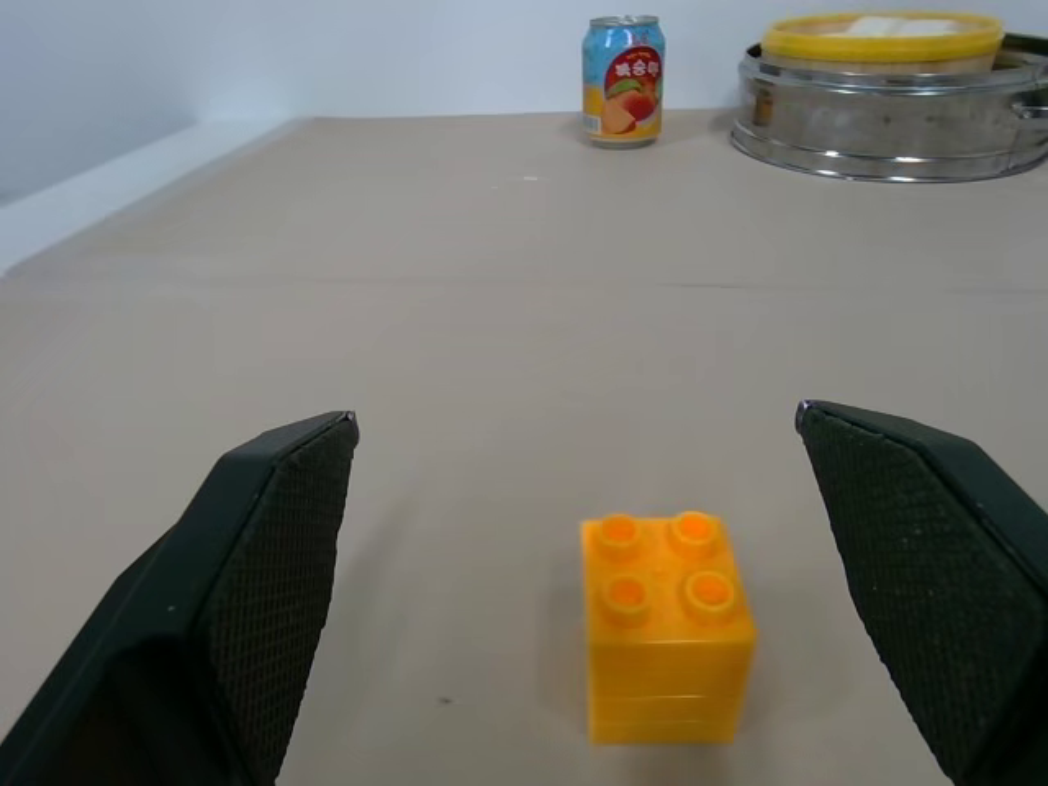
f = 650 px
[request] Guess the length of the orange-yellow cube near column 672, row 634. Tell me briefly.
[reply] About 5 cm.
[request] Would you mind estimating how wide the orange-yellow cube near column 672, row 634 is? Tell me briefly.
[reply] Approximately 3 cm.
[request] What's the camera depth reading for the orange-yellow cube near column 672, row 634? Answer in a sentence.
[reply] I'd say 12 cm.
